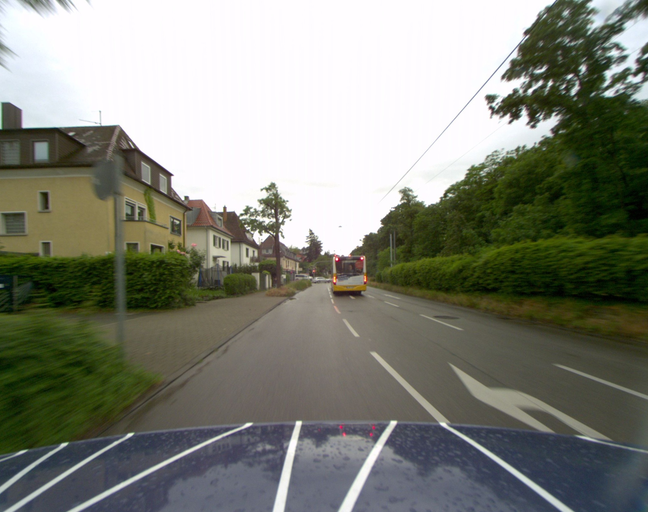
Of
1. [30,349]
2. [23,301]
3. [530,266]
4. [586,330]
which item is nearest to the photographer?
[30,349]

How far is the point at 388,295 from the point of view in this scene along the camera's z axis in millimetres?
21428

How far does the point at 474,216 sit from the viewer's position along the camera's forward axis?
102ft

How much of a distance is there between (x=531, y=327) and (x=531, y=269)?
6.57 ft

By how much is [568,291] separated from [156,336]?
38.8ft

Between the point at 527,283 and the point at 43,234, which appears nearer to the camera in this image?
the point at 527,283

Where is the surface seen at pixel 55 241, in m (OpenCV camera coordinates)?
(-16.01, -0.88, 15.42)

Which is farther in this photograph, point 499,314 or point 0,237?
point 0,237

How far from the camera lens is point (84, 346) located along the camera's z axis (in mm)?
3307

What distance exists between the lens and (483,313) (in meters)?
11.5

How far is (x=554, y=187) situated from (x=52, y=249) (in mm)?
32805

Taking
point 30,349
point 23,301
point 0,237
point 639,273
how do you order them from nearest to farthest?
point 30,349 → point 639,273 → point 23,301 → point 0,237

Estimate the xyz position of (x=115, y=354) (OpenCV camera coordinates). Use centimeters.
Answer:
(-283, 133, 344)

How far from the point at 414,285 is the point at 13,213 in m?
27.4

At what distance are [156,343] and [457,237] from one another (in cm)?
2907

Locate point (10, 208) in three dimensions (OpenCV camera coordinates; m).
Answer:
(-18.84, -2.86, 15.46)

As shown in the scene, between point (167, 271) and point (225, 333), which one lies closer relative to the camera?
point (225, 333)

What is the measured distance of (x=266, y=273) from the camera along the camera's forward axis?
31327 millimetres

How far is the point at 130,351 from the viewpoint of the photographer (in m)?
5.44

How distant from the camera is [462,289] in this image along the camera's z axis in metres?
15.4

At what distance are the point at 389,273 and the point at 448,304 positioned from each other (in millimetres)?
16222

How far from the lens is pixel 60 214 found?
51.0 ft

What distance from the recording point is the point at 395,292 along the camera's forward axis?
24.4 meters
